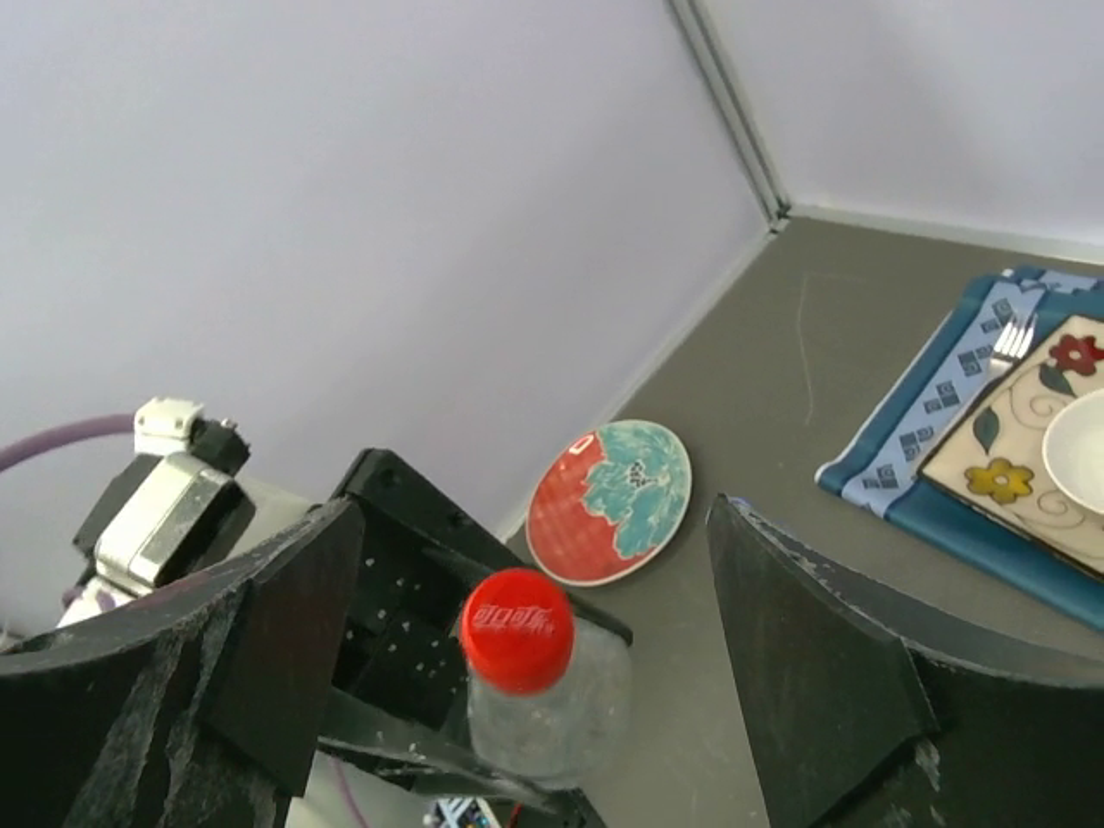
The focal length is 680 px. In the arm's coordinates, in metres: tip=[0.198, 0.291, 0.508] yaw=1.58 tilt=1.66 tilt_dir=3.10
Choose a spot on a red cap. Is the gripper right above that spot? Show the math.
Red cap: at (516, 627)
Spot straight below the gripper: below the picture
Gap right in the picture ≈ -0.027 m
Gap up in the picture ≈ -0.005 m (measured parallel to the ground, though from here the point appears above the landing spot)
Picture right, in the arm's axes = (cos(yaw), sin(yaw)) = (cos(1.58), sin(1.58)) = (-0.009, 1.000)
Picture up, in the arm's axes = (-sin(yaw), cos(yaw)) = (-1.000, -0.009)
Move = gap right · picture right + gap up · picture up = -0.027 · (-0.009, 1.000) + (-0.005) · (-1.000, -0.009) = (0.005, -0.027) m
Goal = tip + move = (0.198, 0.291) + (0.005, -0.027) = (0.203, 0.264) m
Distance to move = √(0.005² + (-0.027)²) = 0.027 m
Lined up (within 0.02 m)? 0.027 ≥ 0.02, so no
